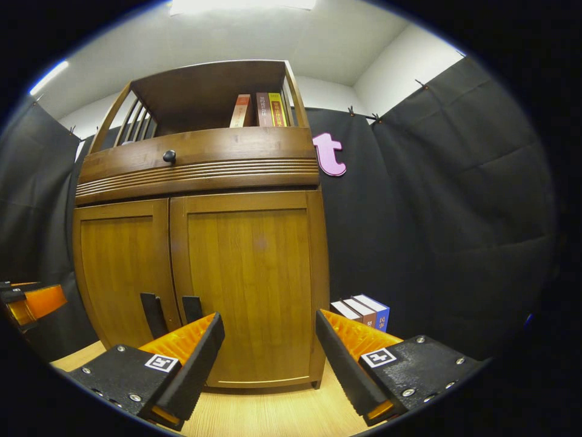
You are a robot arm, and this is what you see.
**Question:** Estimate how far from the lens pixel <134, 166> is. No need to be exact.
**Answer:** I'd say 268 millimetres.

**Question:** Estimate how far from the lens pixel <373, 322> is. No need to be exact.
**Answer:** I'd say 266 millimetres.

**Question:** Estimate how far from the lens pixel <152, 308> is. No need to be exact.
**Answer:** I'd say 237 millimetres.

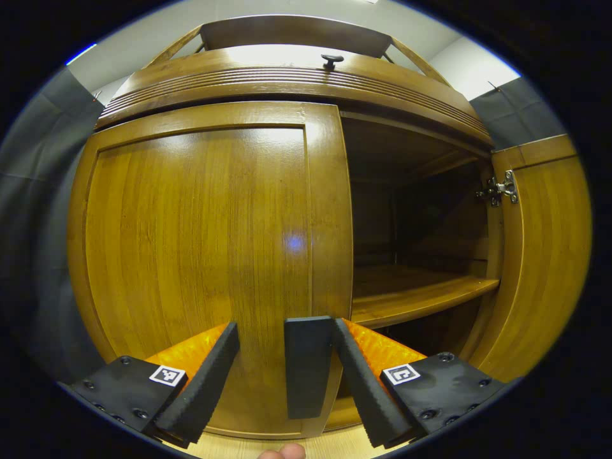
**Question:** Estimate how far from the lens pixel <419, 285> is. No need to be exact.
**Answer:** I'd say 263 millimetres.

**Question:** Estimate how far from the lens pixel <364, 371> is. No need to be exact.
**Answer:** I'd say 73 millimetres.

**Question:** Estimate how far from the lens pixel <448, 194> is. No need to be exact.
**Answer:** I'd say 329 millimetres.

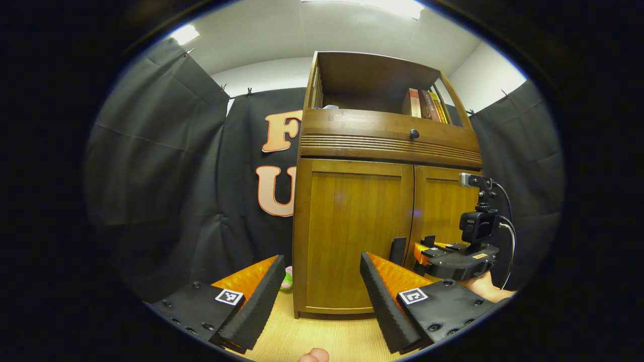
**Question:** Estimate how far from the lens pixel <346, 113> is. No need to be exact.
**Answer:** I'd say 394 millimetres.

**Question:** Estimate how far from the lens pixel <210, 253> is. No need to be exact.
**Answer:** I'd say 702 millimetres.

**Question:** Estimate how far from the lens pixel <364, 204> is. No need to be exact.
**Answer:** I'd say 358 millimetres.

